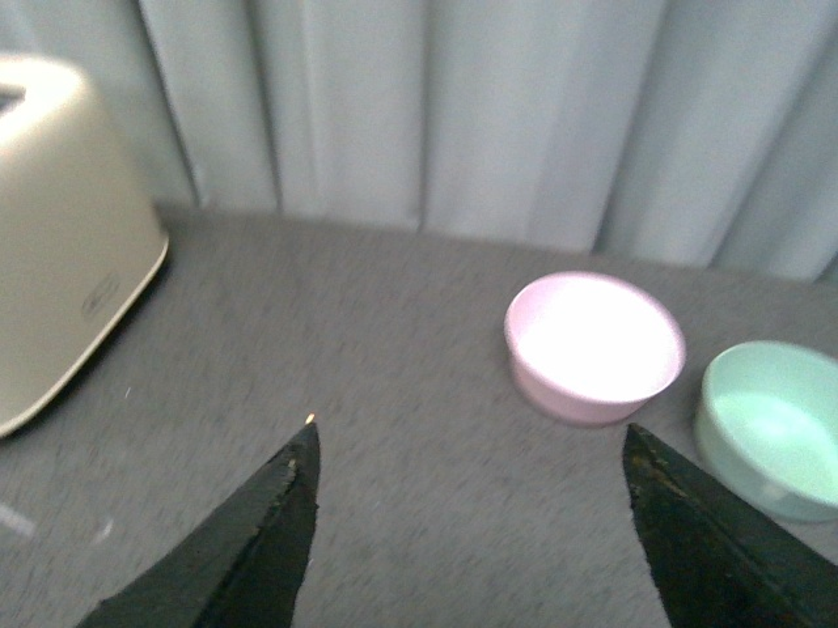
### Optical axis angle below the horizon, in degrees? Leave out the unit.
44

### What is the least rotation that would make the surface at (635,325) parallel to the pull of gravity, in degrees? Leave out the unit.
29

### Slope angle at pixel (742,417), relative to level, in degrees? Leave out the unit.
16

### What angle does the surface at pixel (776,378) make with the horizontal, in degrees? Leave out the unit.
70

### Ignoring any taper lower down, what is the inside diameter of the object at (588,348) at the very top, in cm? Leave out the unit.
11

